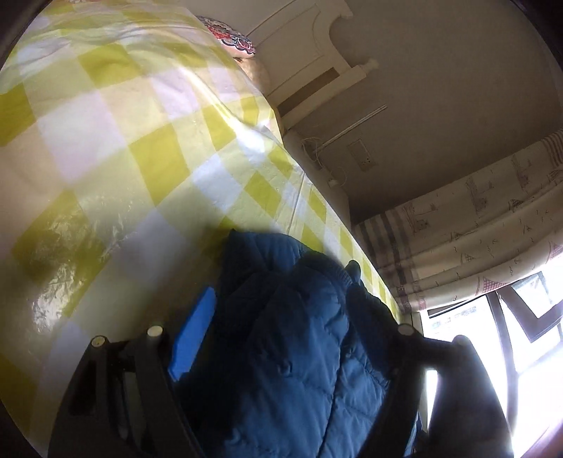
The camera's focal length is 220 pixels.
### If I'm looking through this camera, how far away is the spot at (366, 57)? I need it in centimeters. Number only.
71.1

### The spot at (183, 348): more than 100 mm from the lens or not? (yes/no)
No.

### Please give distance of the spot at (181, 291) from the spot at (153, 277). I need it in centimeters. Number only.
2.5

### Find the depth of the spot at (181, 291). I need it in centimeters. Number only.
15.4

